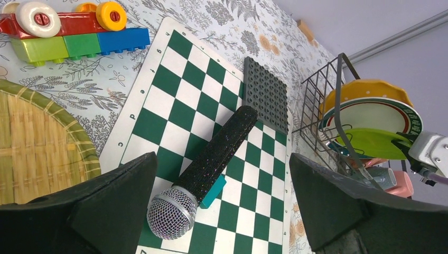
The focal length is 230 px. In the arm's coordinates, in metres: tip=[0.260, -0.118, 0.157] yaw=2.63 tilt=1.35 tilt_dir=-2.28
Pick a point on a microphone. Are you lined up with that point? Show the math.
Microphone: at (212, 159)
Spot straight below the gripper: (135, 185)
Gap right in the picture ≈ 0.075 m
Gap up in the picture ≈ 0.035 m
Picture right, in the arm's axes = (cos(yaw), sin(yaw)) = (cos(2.63), sin(2.63)) = (-0.872, 0.490)
Picture up, in the arm's axes = (-sin(yaw), cos(yaw)) = (-0.490, -0.872)
Move = gap right × picture right + gap up × picture up = 0.075 × (-0.872, 0.490) + 0.035 × (-0.490, -0.872) = (-0.083, 0.006) m
Goal = tip + move = (0.260, -0.118) + (-0.083, 0.006) = (0.177, -0.112) m
Length of the move = √((-0.083)² + 0.006²) = 0.083 m
Lined up (within 0.02 m)? 0.083 ≥ 0.02, so no
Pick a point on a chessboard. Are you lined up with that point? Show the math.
Chessboard: at (174, 96)
Spot straight below the gripper: (135, 185)
Gap right in the picture ≈ 0.035 m
Gap up in the picture ≈ 0.126 m
Picture right, in the arm's axes = (cos(yaw), sin(yaw)) = (cos(2.63), sin(2.63)) = (-0.872, 0.490)
Picture up, in the arm's axes = (-sin(yaw), cos(yaw)) = (-0.490, -0.872)
Move = gap right × picture right + gap up × picture up = 0.035 × (-0.872, 0.490) + 0.126 × (-0.490, -0.872) = (-0.092, -0.093) m
Goal = tip + move = (0.260, -0.118) + (-0.092, -0.093) = (0.168, -0.211) m
Length of the move = √((-0.092)² + (-0.093)²) = 0.131 m
Lined up (within 0.02 m)? 0.131 ≥ 0.02, so no
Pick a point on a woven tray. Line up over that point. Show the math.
Woven tray: at (31, 143)
Spot straight below the gripper: (135, 185)
Gap right in the picture ≈ -0.099 m
Gap up in the picture ≈ 0.023 m
Picture right, in the arm's axes = (cos(yaw), sin(yaw)) = (cos(2.63), sin(2.63)) = (-0.872, 0.490)
Picture up, in the arm's axes = (-sin(yaw), cos(yaw)) = (-0.490, -0.872)
Move = gap right × picture right + gap up × picture up = -0.099 × (-0.872, 0.490) + 0.023 × (-0.490, -0.872) = (0.075, -0.069) m
Goal = tip + move = (0.260, -0.118) + (0.075, -0.069) = (0.335, -0.187) m
Length of the move = √(0.075² + (-0.069)²) = 0.102 m
Lined up before the move (within 0.02 m)? 0.102 ≥ 0.02, so no
